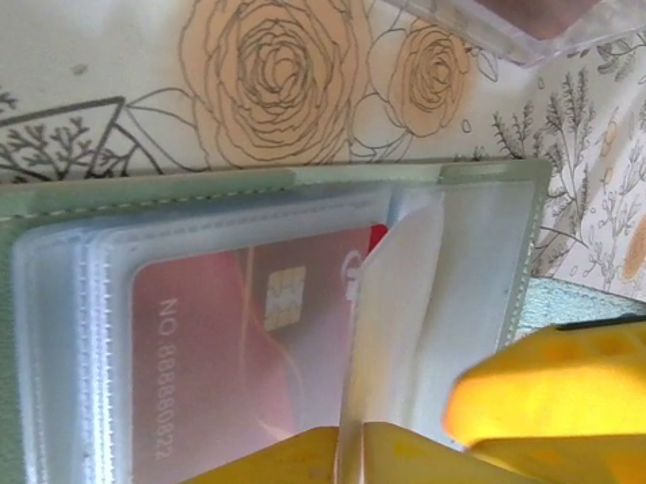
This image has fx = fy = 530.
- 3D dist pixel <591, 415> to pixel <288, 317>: 7.6 cm
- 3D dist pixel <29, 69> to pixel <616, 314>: 17.9 cm
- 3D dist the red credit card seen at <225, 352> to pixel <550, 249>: 15.1 cm
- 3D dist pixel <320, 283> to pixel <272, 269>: 1.3 cm
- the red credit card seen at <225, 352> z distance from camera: 8.4 cm
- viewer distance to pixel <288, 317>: 9.2 cm
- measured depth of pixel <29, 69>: 6.6 cm
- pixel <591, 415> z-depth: 11.5 cm
